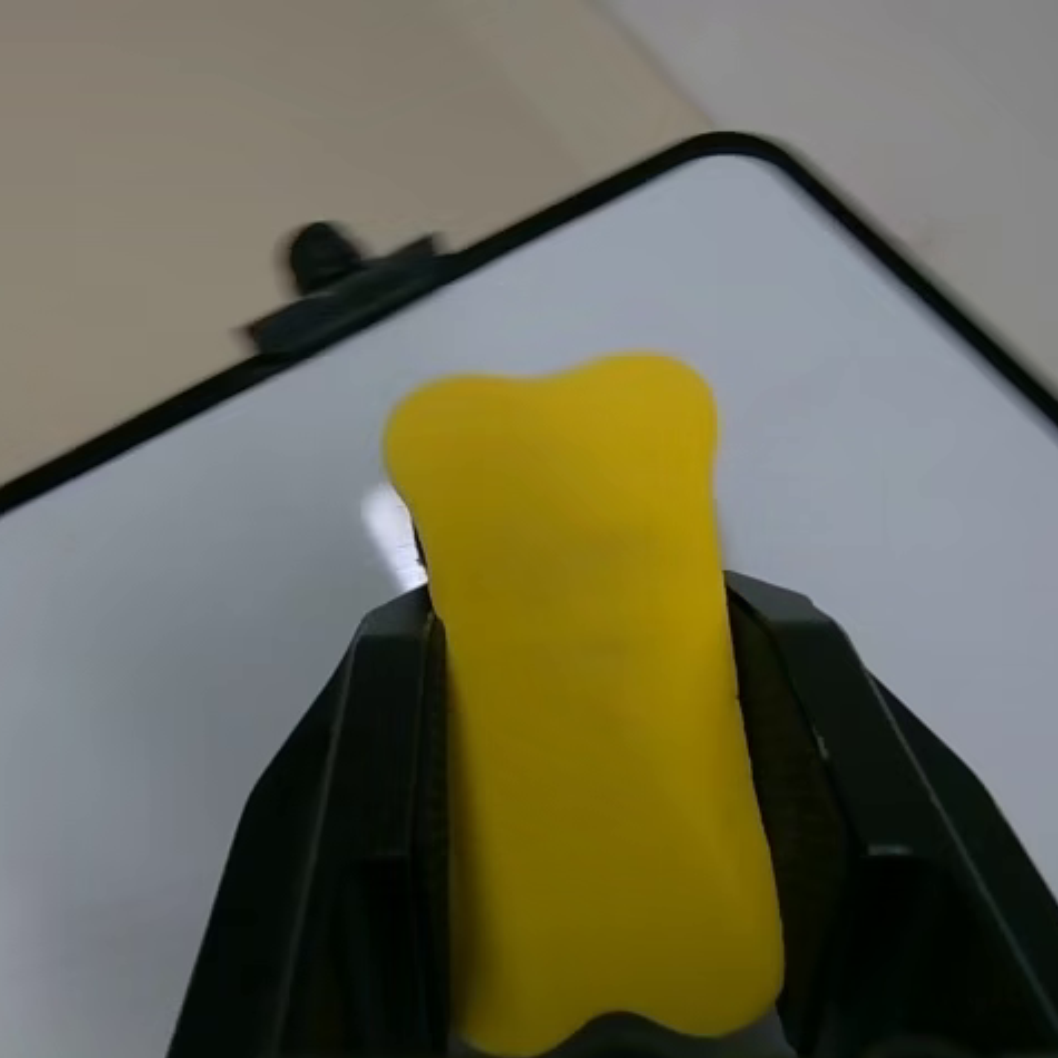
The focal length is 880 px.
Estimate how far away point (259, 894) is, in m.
0.06
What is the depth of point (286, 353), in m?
0.12
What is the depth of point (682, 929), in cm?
7.5
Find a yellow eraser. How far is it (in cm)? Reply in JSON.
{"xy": [609, 858], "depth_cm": 7.7}
